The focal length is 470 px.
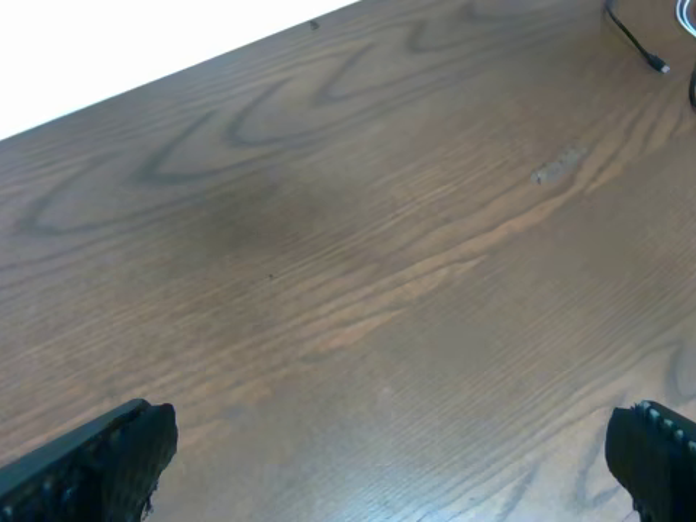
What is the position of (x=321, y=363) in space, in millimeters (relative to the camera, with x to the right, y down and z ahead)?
(-23, 91, 426)

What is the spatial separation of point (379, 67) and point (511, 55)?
16.6cm

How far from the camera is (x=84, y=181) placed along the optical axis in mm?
480

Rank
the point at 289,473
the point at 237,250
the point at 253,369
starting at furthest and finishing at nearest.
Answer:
1. the point at 237,250
2. the point at 253,369
3. the point at 289,473

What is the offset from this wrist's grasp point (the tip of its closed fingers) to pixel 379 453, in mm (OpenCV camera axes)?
(19, 130, 306)

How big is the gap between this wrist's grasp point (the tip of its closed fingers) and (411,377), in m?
0.340

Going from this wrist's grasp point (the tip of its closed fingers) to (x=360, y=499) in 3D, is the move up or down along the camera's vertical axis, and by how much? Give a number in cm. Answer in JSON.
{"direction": "down", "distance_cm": 16.3}

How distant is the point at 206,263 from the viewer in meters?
0.456

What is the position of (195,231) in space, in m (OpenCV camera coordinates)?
(-0.145, -0.028, 0.467)

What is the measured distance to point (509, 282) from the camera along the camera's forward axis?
457 millimetres

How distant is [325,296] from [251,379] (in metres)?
0.098

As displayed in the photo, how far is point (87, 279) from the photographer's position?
447mm

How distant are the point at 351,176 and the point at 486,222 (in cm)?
14.8

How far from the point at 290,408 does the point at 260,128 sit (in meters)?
0.287

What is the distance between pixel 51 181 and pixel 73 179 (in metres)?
0.019

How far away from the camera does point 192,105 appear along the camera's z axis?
515 mm

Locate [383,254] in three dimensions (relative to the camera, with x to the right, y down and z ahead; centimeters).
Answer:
(3.6, -0.6, 46.4)

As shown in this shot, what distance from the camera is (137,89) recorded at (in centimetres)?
52.0

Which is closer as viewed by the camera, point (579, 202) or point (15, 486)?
point (15, 486)

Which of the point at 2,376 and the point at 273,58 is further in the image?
the point at 273,58

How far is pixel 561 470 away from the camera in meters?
0.398

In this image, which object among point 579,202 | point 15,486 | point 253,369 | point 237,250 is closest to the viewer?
point 15,486

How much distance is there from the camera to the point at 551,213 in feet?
1.591

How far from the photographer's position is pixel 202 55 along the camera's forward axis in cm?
52.9

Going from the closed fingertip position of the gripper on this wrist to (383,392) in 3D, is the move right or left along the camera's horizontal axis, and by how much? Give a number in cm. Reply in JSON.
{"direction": "right", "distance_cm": 2.4}

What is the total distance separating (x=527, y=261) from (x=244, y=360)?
0.948 feet
